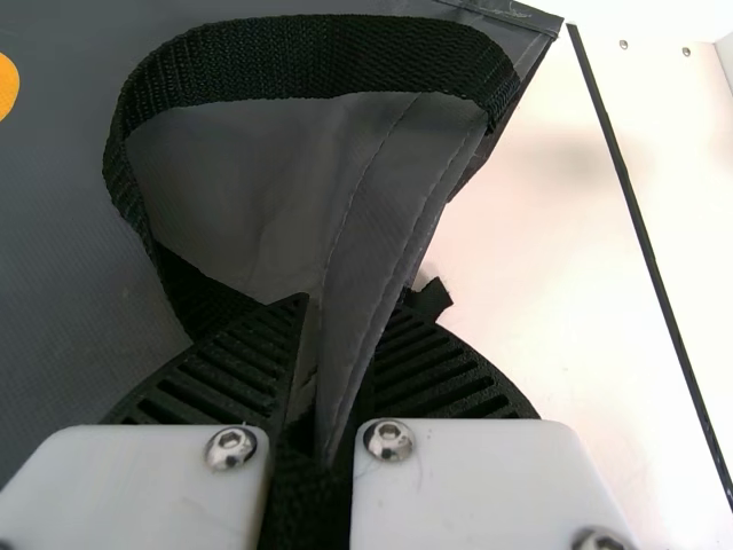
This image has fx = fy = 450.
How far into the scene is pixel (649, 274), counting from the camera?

around 47.8 cm

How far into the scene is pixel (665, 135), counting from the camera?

around 55.1 cm

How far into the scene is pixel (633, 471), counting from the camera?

around 40.7 cm

